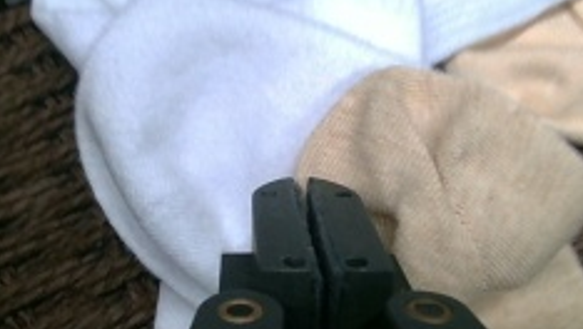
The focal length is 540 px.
Query: checking depth order, pixel (11, 46) or pixel (345, 145) nearer the camera?
Result: It's pixel (345, 145).
Query: Pixel (529, 48) vs pixel (115, 280): is the first one farther from the camera?
Result: Yes
Query: Distance of pixel (272, 33) from camera < 2 inches?
Result: No
Query: What's the camera depth reading for pixel (579, 120) (inches)? Round it.
Result: 6 inches.
Query: what is distance of pixel (180, 48) to the camera
Measure in inches. Round it.
Result: The depth is 5 inches.
Query: Pixel (115, 280) and pixel (272, 33): distance (inches)? Round it.
Result: Best guess: 3 inches.
